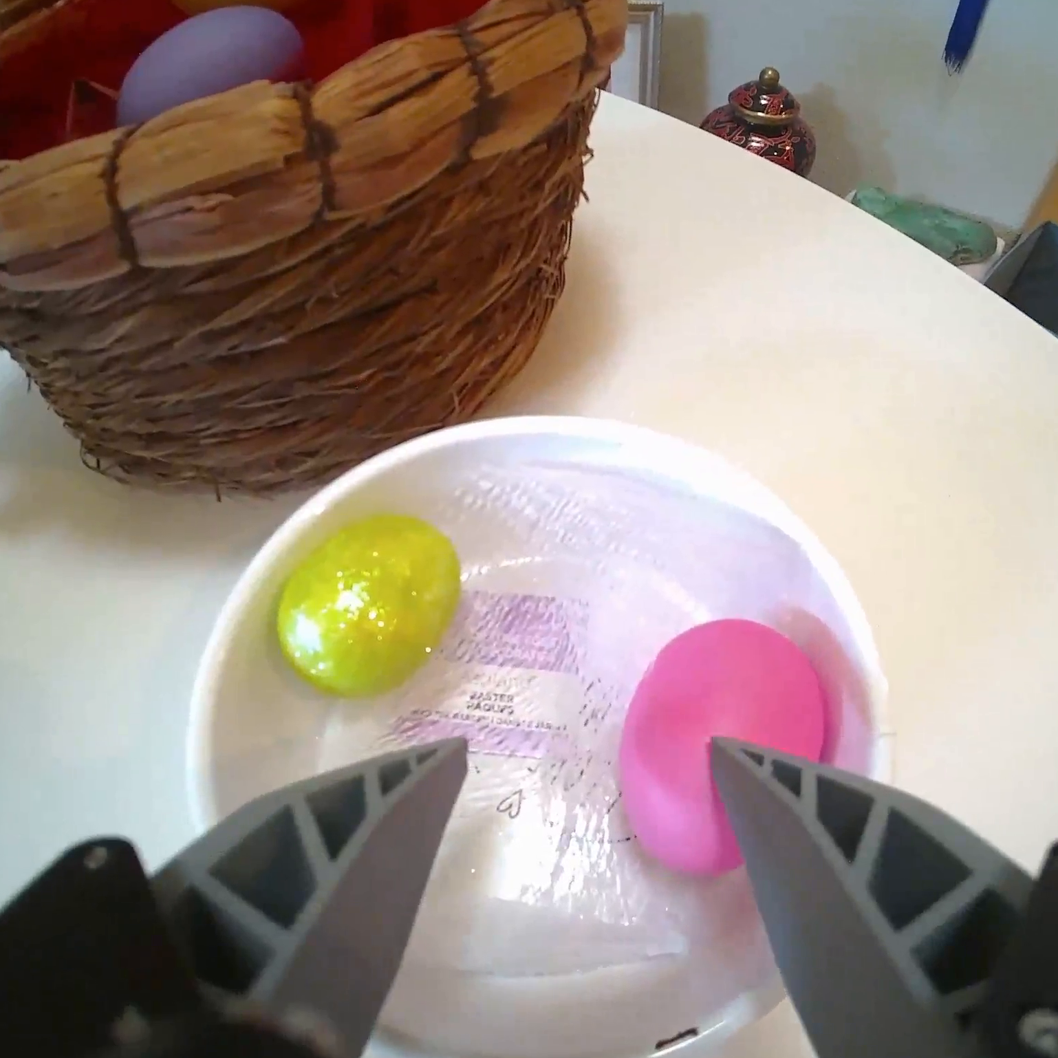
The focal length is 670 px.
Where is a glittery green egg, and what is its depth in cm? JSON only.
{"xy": [369, 620], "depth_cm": 13.7}
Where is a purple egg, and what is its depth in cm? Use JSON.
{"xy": [209, 60], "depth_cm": 13.9}
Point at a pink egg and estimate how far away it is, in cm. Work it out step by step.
Position in the image: (732, 699)
Opposite edges: (639, 839), (789, 639)
Apparent span = √((789 − 639)² + (839 − 639)²) = 250 px
Actual span ≈ 5.1 cm
Distance from the camera = focal length × actual span / apparent span = 670 × 5.1 / 250 = 13.7 cm
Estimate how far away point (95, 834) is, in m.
0.159
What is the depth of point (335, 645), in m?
0.136
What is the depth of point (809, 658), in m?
0.146
